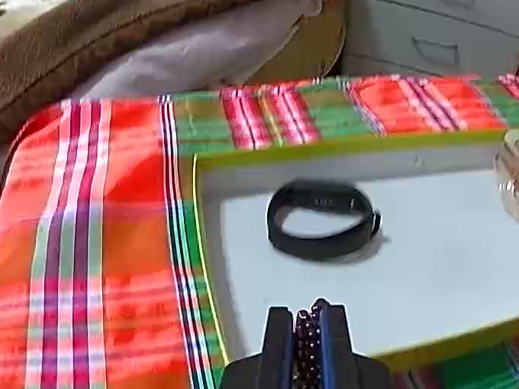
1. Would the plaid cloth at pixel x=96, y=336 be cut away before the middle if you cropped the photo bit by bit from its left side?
yes
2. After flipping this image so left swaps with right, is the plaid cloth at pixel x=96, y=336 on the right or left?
right
